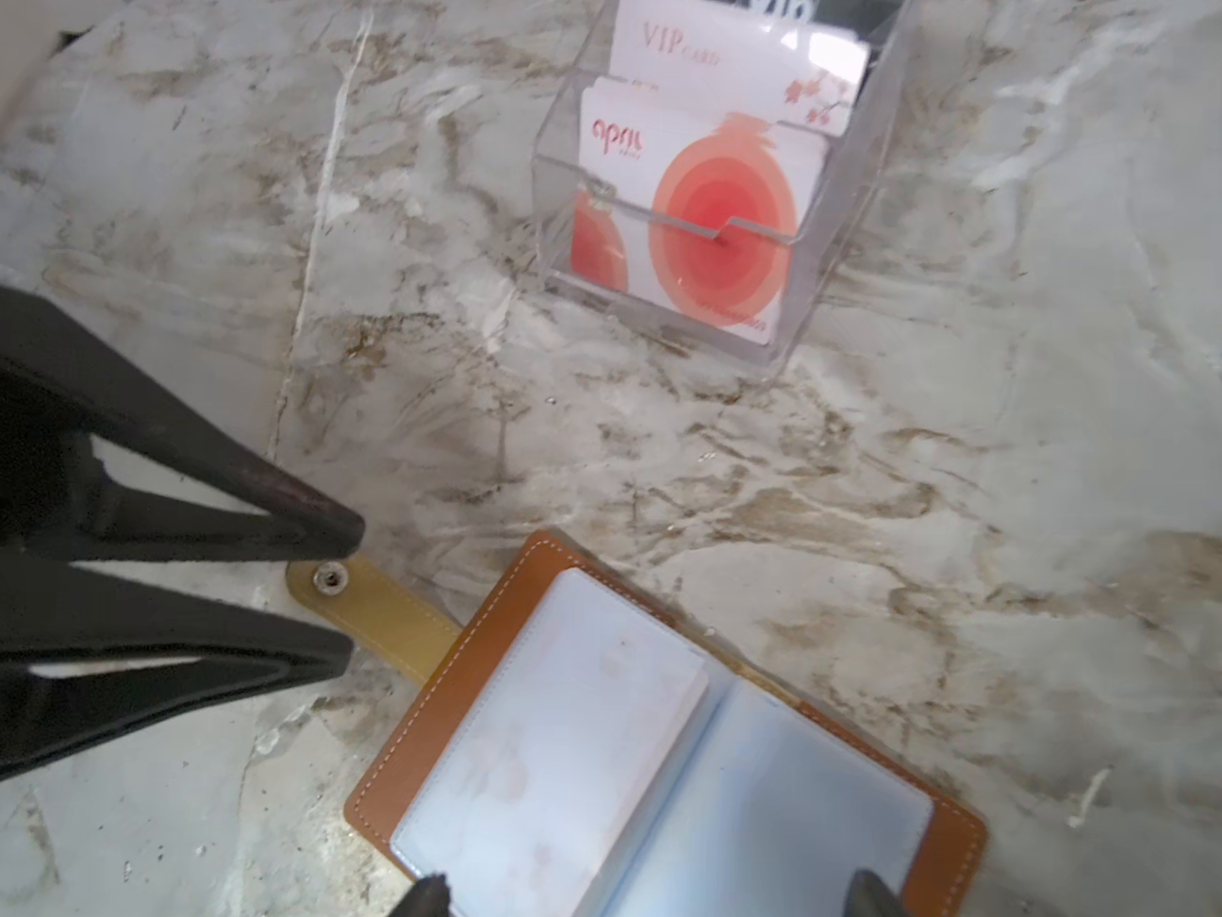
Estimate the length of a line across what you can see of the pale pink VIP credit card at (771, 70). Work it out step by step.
Actual size ≈ 8.7 cm
Opposite edges: (614, 35), (858, 90)
Apparent size = sqrt((858 - 614)^2 + (90 - 35)^2) = 250 px
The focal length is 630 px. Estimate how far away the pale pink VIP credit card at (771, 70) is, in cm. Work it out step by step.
Depth = focal length * actual size / apparent size = 630 * 8.7 / 250 = 21.9 cm
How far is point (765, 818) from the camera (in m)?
0.171
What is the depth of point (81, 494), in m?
0.149
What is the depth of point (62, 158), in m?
0.344
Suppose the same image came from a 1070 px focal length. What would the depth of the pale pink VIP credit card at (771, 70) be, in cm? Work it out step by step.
Depth = focal length * actual size / apparent size = 1070 * 8.7 / 250 = 37.2 cm
